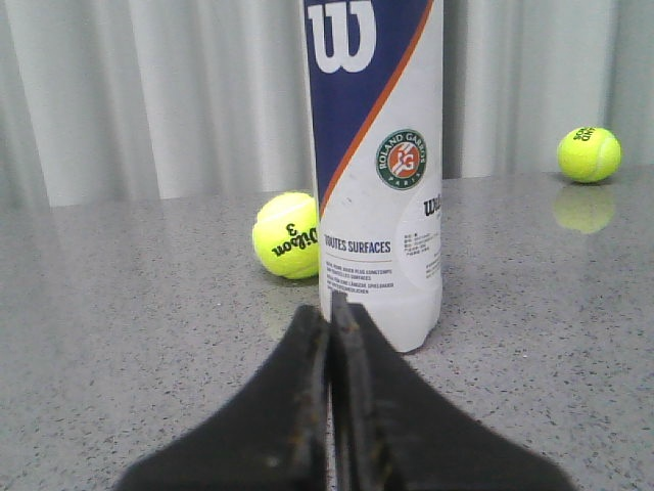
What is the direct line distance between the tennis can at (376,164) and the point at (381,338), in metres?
0.160 m.
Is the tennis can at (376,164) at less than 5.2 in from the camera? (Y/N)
N.
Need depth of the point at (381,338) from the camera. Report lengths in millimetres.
99 mm.
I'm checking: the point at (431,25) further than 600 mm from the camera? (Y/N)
N.
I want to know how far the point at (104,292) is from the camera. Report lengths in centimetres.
40.3 cm.
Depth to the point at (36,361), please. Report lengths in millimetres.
314 mm.
